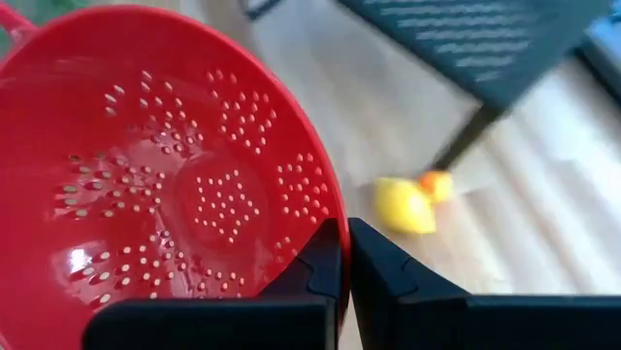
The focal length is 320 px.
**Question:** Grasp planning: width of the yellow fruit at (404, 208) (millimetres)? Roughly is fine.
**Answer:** 49

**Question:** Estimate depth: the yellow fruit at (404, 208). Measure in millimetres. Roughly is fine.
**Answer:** 270

